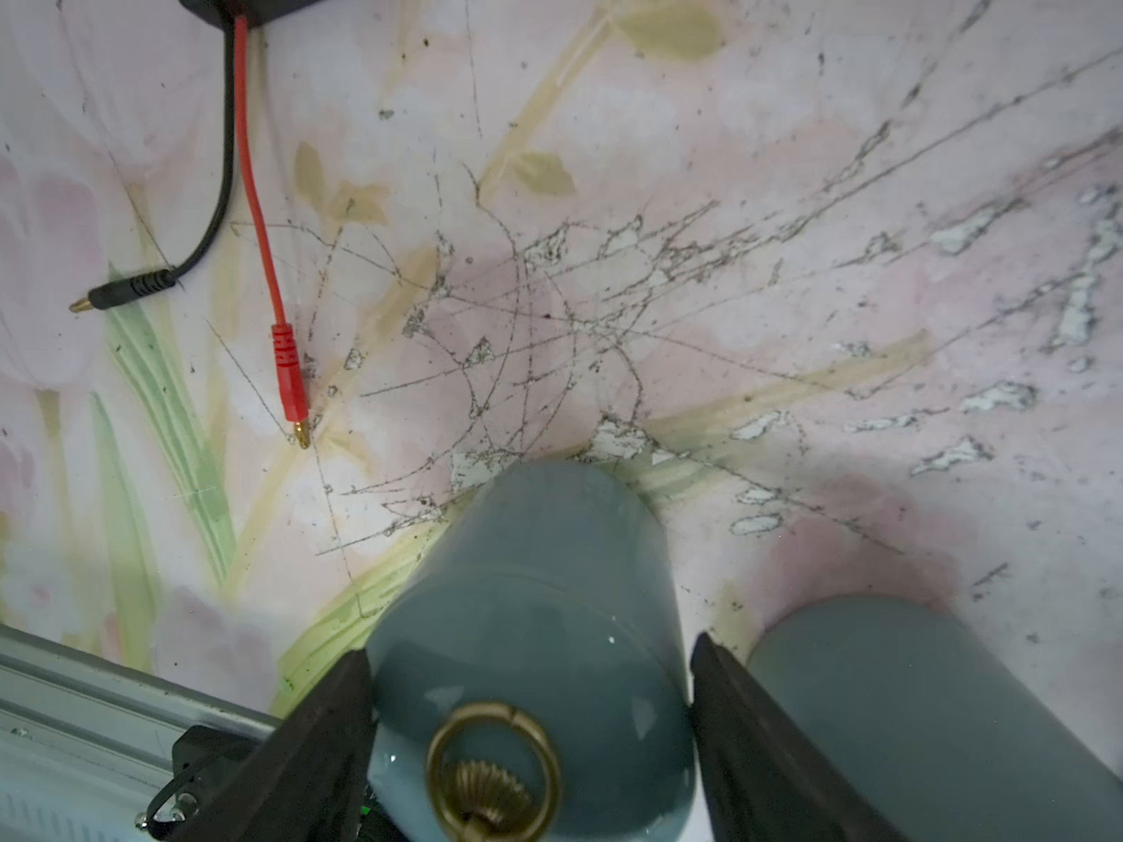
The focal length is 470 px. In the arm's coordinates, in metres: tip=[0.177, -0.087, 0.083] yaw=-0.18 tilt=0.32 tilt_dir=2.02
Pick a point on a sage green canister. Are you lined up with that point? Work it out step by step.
Sage green canister: at (526, 629)
Spot straight below the gripper: (533, 677)
Gap right in the image ~ 0.000 m
Gap up in the image ~ 0.013 m
Image right, in the arm's axes = (cos(yaw), sin(yaw)) = (cos(-0.18), sin(-0.18)) = (0.984, -0.179)
Image up, in the arm's axes = (-sin(yaw), cos(yaw)) = (0.179, 0.984)
Move = gap right * image right + gap up * image up = 0.000 * (0.984, -0.179) + 0.013 * (0.179, 0.984) = (0.002, 0.013) m
Goal = tip + move = (0.177, -0.087) + (0.002, 0.013) = (0.179, -0.074) m
Length of the move = sqrt(0.002**2 + 0.013**2) = 0.013 m
Lined up (within 0.02 m)? 0.013 < 0.02, so yes
